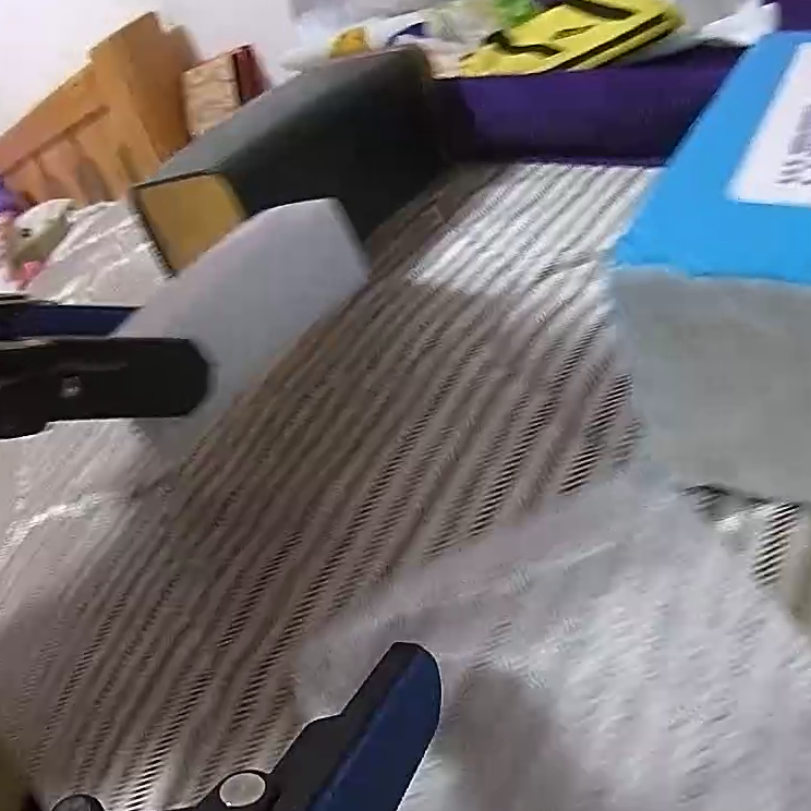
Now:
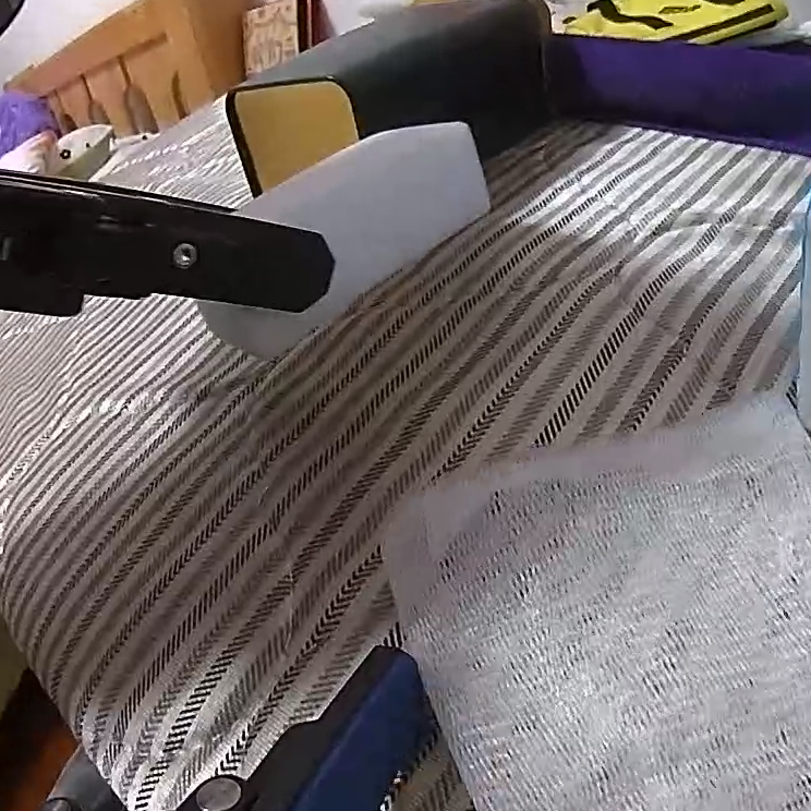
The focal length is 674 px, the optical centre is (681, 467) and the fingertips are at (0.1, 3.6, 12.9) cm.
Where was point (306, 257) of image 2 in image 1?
[182, 366]
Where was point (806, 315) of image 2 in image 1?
[636, 374]
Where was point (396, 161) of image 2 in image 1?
[264, 255]
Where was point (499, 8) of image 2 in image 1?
[371, 70]
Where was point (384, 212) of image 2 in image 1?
[261, 302]
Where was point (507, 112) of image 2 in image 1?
[390, 173]
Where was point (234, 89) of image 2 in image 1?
[143, 182]
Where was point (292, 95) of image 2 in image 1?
[182, 189]
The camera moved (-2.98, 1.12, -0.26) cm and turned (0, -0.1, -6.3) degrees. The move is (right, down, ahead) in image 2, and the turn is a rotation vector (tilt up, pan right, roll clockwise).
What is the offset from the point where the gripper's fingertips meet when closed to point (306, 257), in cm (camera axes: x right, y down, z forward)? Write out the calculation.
Match in image 1: (182, 366)
Lens distortion: too large to triangulate
Depth ≈ 12.9 cm
Right of the camera ≈ -8.4 cm
Down from the camera ≈ -4.7 cm
Offset = (right, down, depth) - fingertips = (-8.4, -4.7, 12.9) - (0.1, 3.6, 12.9) = (-8.5, -8.3, 0.0) cm
Between the fingers? no
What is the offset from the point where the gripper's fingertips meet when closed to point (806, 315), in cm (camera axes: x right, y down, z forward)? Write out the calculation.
Match in image 1: (636, 374)
Lens distortion: small
Corrected for the turn = (636, 374) rotated by (0, 0.1, 6.3) degrees = (648, 370)
Shift in x = 648 - 806 = -158 px
Pixels from centre = 648 - 681 = -33 px
Depth = (focal length * move right - pixels from centre * move ahead) / shift = (674 * (-2.98) - (-33) * (-0.26)) / (-158) = (-2008.52 - 8.58) / (-158) = -2017.1 / (-158) = 12.8 cm
Right of the camera = (x - centre x) * depth / focal length = (806 - 681) * 12.8 / 674 = 2.4 cm
Down from the camera = (y - centre y) * depth / focal length = (315 - 467) * 12.8 / 674 = -2.9 cm
Offset = (right, down, depth) - fingertips = (2.4, -2.9, 12.8) - (0.1, 3.6, 12.9) = (2.3, -6.5, -0.1) cm
Between the fingers? no
